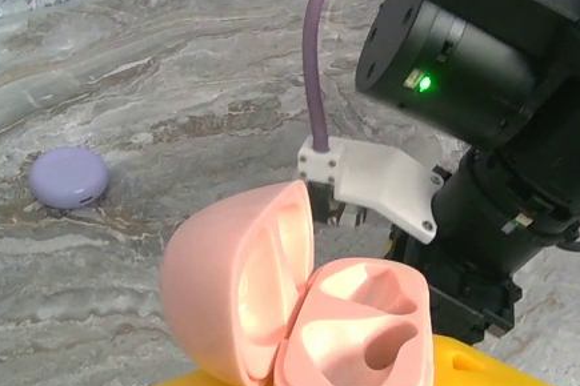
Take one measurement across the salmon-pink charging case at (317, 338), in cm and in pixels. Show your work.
Physical size ~ 3.4 cm
Edge pixels: (176, 338), (431, 338)
Apparent size = 431 - 176 = 255 px
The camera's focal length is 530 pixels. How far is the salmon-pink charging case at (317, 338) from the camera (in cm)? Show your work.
Distance = focal length * physical size / apparent size = 530 * 3.4 / 255 = 7.1 cm
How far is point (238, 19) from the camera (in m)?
0.563
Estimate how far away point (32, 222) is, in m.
0.344
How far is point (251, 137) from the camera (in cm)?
44.4
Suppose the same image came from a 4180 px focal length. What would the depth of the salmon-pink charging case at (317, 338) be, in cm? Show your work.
Distance = focal length * physical size / apparent size = 4180 * 3.4 / 255 = 55.7 cm
